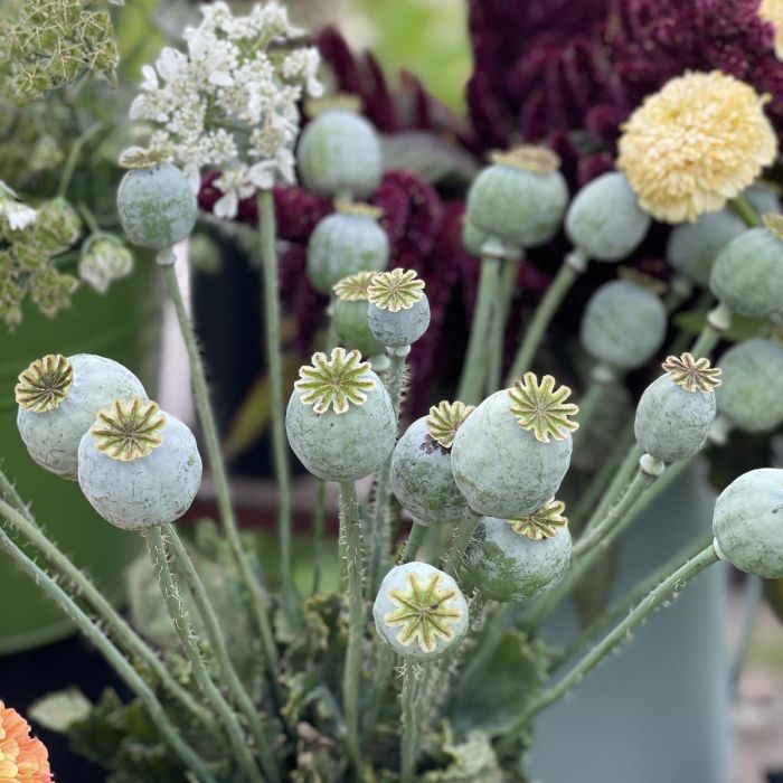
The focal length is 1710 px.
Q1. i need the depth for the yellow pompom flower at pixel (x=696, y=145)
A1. Approx. 0.719 meters.

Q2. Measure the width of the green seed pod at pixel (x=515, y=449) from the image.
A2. Approx. 0.035 meters.

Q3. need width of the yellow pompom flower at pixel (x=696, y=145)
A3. Approx. 0.068 meters.

